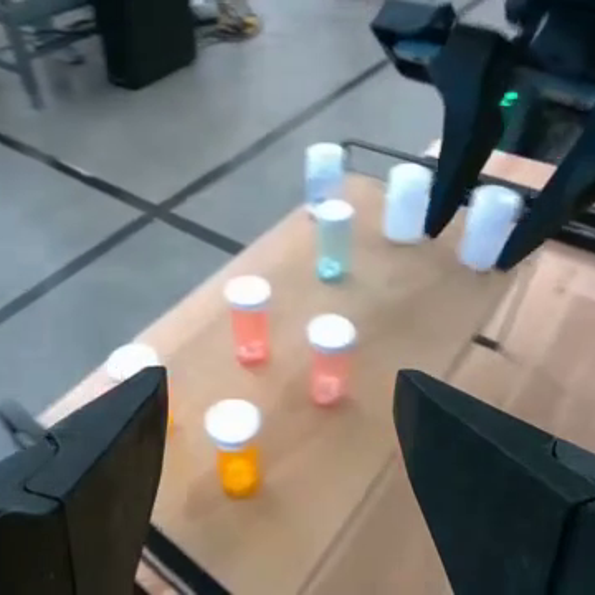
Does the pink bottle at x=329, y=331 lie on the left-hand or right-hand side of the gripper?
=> right
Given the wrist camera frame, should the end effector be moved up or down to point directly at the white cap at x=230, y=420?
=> down
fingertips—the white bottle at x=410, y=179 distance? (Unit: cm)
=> about 36.5 cm
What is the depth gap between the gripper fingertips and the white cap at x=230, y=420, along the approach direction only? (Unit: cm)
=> about 13.7 cm
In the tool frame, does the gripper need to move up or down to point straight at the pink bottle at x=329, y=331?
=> down
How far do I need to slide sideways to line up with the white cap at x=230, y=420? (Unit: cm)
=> left by 1.7 cm
